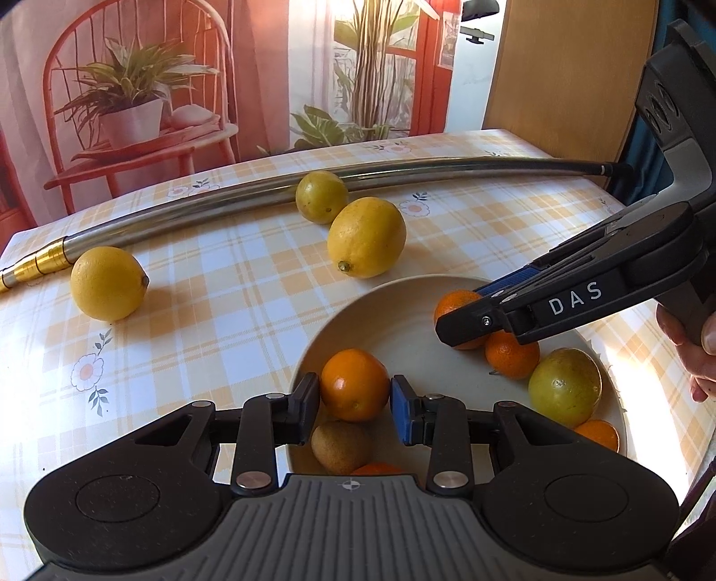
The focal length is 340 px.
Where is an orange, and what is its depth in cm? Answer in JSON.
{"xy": [354, 380], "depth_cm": 14.1}
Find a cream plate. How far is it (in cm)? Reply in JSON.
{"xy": [389, 321], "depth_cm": 20.9}
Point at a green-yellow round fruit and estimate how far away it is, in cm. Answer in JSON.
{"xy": [108, 281], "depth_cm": 18.2}
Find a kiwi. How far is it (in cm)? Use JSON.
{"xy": [339, 444], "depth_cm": 14.1}
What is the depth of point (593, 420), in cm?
14.5
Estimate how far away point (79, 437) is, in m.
0.146
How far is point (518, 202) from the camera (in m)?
0.354
